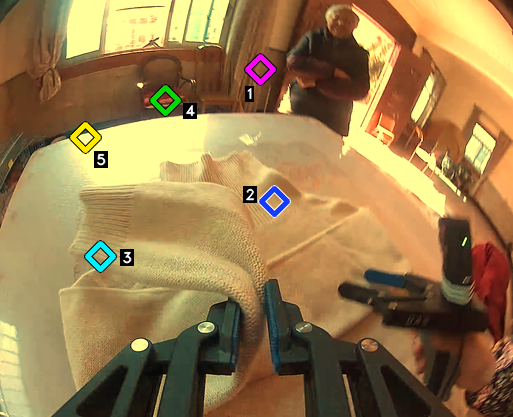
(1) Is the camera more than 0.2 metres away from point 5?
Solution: Yes.
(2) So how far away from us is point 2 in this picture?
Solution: 0.351 metres.
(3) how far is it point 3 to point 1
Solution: 2.836 metres.
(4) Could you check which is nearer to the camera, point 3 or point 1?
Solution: Point 3.
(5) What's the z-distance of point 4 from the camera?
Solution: 1.776 metres.
